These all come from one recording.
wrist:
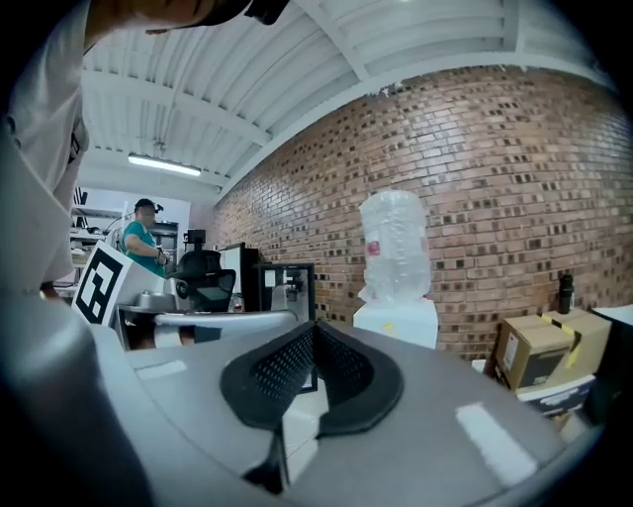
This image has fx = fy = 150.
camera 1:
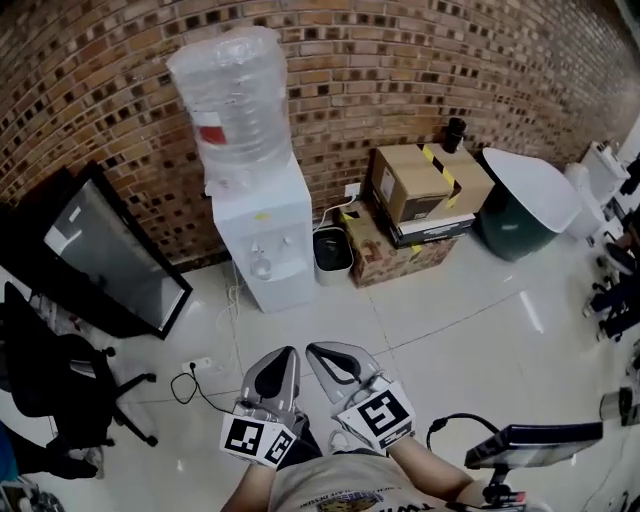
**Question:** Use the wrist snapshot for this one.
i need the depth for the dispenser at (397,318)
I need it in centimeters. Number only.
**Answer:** 42.6

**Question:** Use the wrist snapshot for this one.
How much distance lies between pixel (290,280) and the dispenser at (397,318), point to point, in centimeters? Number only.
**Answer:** 69.5

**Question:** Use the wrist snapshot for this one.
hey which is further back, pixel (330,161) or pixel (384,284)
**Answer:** pixel (330,161)

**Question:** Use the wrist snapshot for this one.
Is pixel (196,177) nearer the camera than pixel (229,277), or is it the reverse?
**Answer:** pixel (229,277)

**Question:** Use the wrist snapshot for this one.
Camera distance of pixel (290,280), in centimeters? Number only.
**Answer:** 96.5

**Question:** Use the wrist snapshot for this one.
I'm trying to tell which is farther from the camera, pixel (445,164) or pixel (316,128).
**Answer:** pixel (316,128)

